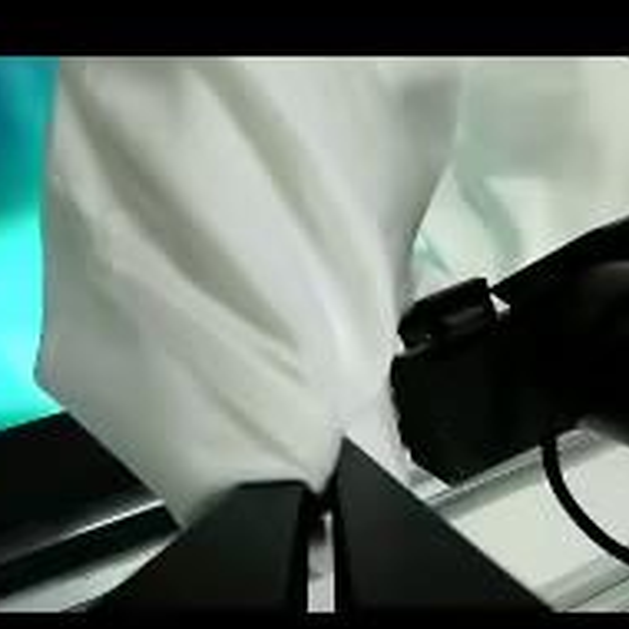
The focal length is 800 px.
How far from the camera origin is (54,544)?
31.8 centimetres

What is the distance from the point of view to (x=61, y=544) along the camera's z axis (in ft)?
1.048

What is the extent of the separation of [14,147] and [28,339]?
0.236 feet

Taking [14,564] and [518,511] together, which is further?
[518,511]

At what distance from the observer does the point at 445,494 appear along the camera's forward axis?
0.391 metres

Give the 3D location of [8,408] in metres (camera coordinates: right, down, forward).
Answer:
(-0.119, 0.037, 0.305)

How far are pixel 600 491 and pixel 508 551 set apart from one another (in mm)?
65

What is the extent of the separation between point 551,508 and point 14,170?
31.0 centimetres

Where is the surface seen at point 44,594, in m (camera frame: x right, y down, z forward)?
(-0.110, 0.114, 0.318)

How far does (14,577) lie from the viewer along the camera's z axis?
1.026 ft

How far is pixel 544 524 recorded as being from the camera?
419 millimetres

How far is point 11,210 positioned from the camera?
0.297m

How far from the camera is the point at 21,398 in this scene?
1.002 feet

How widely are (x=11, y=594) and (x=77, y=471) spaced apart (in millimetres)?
55

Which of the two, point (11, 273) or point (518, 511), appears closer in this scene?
point (11, 273)

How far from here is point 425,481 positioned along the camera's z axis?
384 mm

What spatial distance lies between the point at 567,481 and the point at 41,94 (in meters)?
0.318

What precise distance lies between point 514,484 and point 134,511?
19.5 centimetres

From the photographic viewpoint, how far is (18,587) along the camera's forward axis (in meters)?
0.314

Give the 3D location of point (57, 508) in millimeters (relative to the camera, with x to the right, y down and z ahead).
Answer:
(-104, 79, 317)
